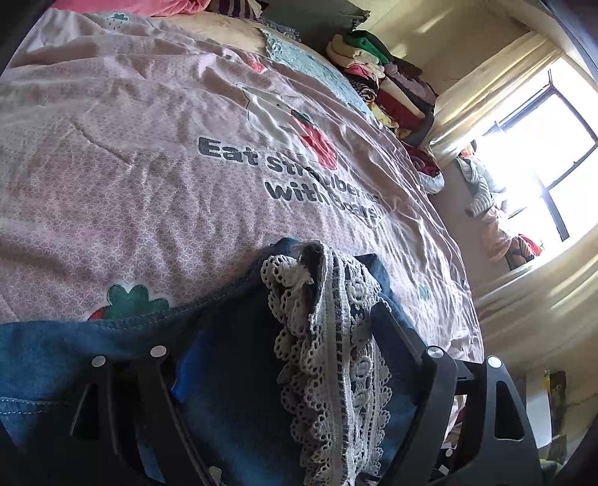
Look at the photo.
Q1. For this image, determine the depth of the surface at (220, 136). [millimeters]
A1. 174

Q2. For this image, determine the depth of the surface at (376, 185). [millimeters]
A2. 349

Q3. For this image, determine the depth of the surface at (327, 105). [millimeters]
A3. 439

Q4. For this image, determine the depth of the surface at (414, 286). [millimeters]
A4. 260

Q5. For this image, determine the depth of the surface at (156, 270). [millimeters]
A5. 103

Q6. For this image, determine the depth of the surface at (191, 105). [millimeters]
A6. 168

